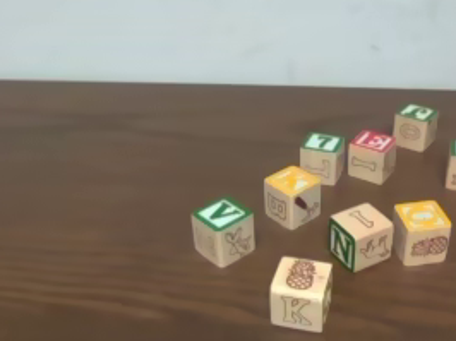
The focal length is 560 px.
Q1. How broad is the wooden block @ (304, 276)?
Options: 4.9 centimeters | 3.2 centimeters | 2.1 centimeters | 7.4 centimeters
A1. 3.2 centimeters

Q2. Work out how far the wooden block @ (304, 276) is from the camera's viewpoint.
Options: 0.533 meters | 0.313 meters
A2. 0.313 meters

